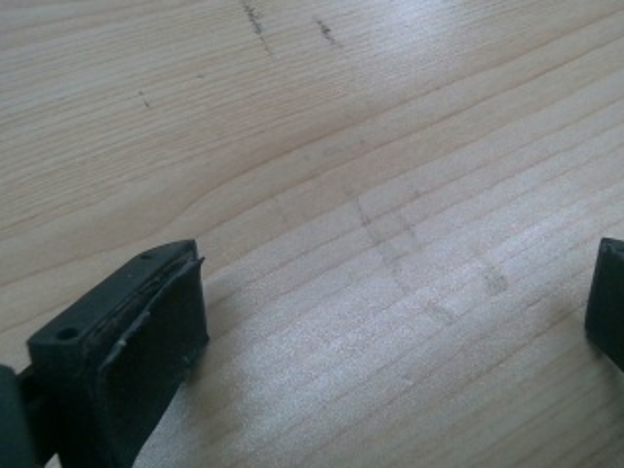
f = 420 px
1. What's the camera's distance to the spot at pixel (x=351, y=279)?
Approx. 10.5cm.
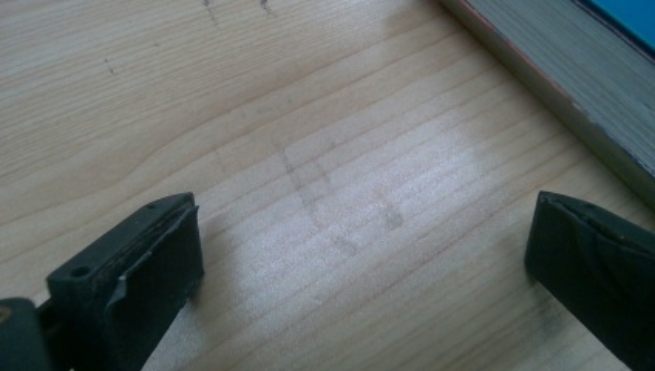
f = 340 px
2. What's the camera's distance to the spot at pixel (x=374, y=44)?
Approx. 12.7cm.
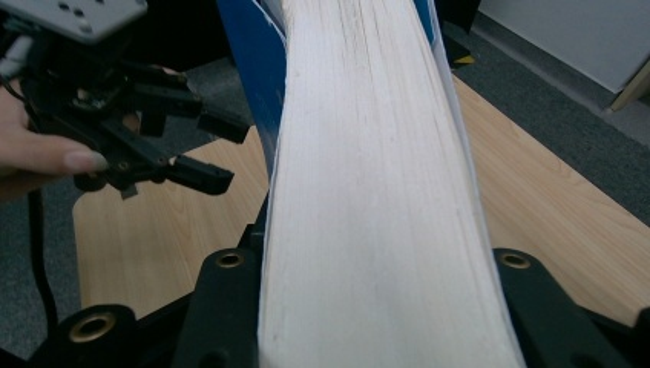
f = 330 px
3. What's the camera's distance to the spot at pixel (x=546, y=22)?
Approx. 135.5cm.
